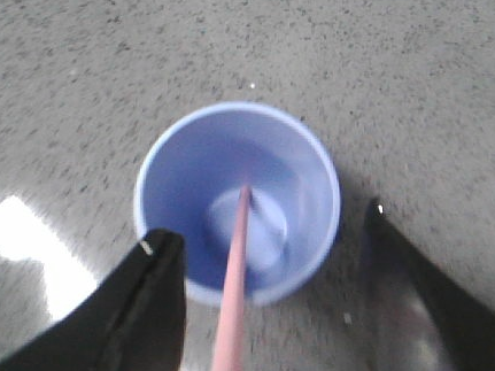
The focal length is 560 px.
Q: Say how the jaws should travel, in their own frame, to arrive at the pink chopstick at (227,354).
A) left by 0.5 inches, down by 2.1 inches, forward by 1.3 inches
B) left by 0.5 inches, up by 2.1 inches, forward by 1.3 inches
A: A
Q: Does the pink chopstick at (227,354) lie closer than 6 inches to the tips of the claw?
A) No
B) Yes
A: B
